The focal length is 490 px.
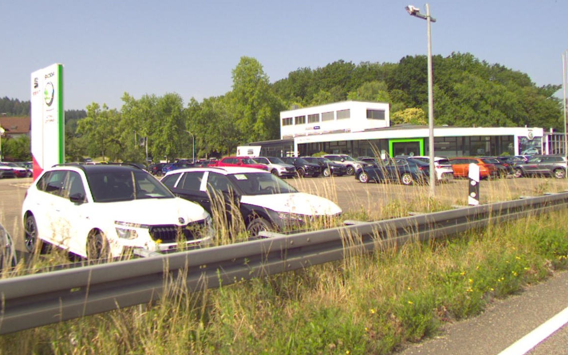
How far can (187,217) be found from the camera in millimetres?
6564

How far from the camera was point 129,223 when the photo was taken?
20.5 feet

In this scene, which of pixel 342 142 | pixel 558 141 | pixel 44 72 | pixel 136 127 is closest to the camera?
pixel 44 72

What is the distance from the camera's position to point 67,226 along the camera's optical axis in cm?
717

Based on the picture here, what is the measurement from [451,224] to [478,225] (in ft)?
3.01

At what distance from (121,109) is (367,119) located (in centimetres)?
3916

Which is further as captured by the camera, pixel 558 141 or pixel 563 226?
pixel 558 141

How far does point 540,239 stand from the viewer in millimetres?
6851

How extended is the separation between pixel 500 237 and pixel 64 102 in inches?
838

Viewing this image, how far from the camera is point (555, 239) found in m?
7.36

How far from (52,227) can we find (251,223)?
336 centimetres

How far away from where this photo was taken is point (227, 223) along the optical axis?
29.3 ft

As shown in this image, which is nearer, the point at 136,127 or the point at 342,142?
the point at 136,127

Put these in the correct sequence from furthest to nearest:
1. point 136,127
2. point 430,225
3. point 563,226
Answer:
1. point 136,127
2. point 563,226
3. point 430,225

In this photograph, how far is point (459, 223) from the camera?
21.8 feet

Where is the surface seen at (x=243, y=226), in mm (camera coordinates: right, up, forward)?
(-738, -834, 8663)

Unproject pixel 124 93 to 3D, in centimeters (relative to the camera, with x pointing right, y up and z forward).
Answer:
(-2411, 1217, 7096)

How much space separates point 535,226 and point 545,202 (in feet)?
3.52

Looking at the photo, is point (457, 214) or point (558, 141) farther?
point (558, 141)

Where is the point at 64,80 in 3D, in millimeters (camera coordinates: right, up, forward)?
(-10938, 4675, 23050)

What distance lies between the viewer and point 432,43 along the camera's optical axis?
13977mm

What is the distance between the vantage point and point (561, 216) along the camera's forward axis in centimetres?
866

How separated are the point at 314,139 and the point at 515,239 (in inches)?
2497
